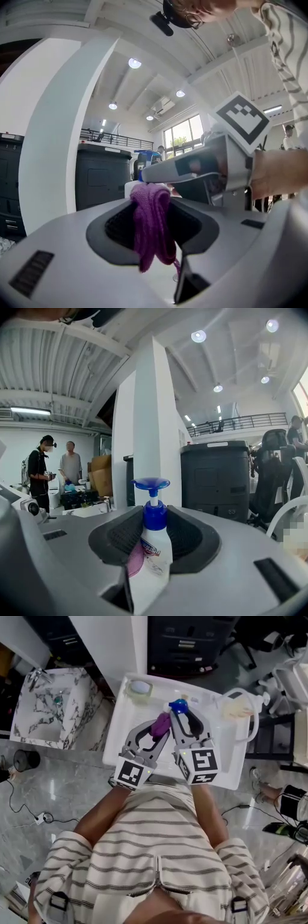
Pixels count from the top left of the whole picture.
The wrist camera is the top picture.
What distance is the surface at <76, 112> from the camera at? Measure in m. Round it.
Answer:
0.3
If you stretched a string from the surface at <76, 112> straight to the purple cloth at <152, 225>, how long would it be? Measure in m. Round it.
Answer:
0.5
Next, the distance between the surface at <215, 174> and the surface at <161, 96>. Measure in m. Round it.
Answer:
6.0
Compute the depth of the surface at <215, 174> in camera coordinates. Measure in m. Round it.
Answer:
0.1
